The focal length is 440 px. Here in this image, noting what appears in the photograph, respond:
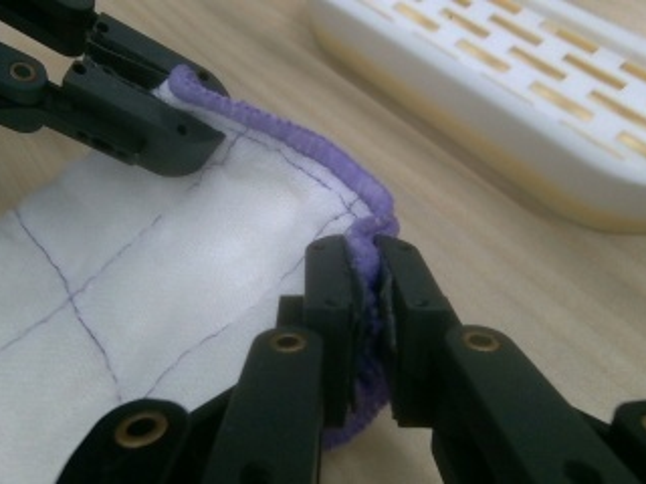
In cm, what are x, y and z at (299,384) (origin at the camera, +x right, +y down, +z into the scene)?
(-0.3, 1.9, 5.8)

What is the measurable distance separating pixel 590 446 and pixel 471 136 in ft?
0.381

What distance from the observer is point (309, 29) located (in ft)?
0.626

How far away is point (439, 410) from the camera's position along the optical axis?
73 mm

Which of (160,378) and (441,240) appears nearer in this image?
(160,378)

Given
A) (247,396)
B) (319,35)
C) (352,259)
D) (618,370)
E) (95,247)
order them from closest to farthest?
(247,396), (352,259), (618,370), (95,247), (319,35)

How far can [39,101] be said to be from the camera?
0.102m

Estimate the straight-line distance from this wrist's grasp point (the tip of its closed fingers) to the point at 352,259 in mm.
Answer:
22

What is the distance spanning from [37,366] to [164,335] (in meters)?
0.039

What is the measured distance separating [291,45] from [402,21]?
48 mm

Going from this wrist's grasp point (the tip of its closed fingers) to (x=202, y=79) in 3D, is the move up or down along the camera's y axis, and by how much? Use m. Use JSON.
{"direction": "up", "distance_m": 0.049}

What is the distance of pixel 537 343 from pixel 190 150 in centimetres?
10.7

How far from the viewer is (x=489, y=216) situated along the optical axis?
142mm

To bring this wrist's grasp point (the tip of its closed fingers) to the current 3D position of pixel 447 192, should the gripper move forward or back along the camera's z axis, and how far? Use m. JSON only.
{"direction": "forward", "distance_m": 0.036}

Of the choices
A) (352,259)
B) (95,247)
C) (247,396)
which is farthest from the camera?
(95,247)

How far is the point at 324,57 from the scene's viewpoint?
7.16 inches

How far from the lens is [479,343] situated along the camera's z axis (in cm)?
6.8

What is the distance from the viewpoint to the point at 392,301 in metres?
0.080

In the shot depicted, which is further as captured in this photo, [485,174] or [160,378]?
[485,174]

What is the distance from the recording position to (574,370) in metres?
0.120

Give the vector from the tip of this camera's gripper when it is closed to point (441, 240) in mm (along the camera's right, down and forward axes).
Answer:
(31, -7, 28)

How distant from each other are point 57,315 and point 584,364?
5.98 inches

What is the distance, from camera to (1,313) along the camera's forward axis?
134mm

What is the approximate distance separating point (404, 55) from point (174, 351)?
0.387 feet

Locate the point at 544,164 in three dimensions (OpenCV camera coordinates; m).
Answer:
(0.065, -0.023, 0.131)

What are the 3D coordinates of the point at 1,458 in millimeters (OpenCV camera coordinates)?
(-76, 51, 102)
